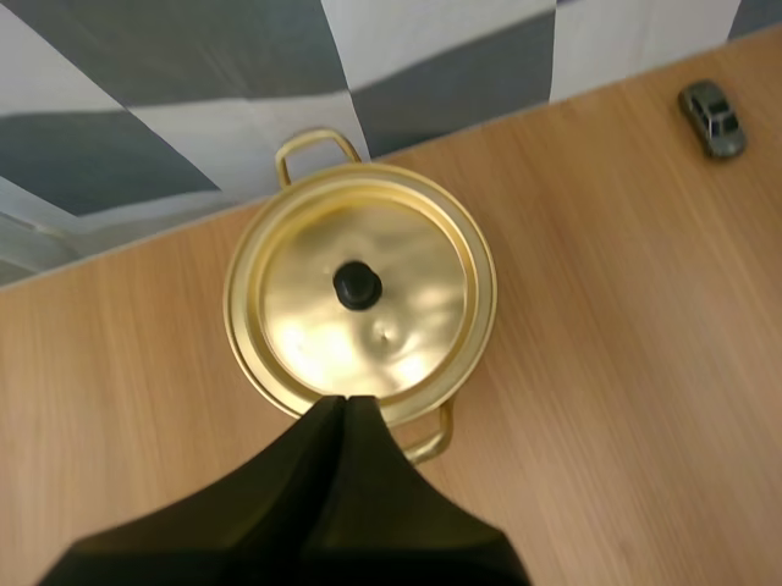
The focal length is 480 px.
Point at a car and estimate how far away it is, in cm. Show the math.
Location: (712, 119)
Edges: (692, 83), (736, 157)
Apparent span = sqrt((736 - 692)^2 + (157 - 83)^2) = 86 px
Physical span: about 6.9 cm
Distance from the camera = focal length * physical span / apparent span = 480 * 6.9 / 86 = 38.5 cm
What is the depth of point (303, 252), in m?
0.316
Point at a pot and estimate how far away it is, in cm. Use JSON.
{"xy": [362, 294], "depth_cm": 27.7}
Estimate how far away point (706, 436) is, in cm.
32.5
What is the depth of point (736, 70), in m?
0.389
